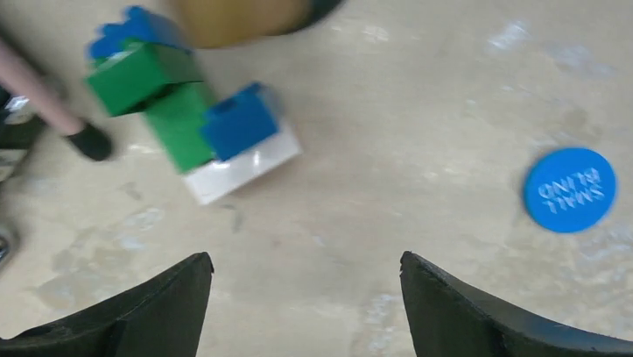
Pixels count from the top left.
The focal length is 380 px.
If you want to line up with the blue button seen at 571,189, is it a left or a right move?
right

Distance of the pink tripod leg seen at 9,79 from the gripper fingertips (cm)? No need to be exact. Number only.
17

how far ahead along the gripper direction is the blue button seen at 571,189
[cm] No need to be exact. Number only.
8

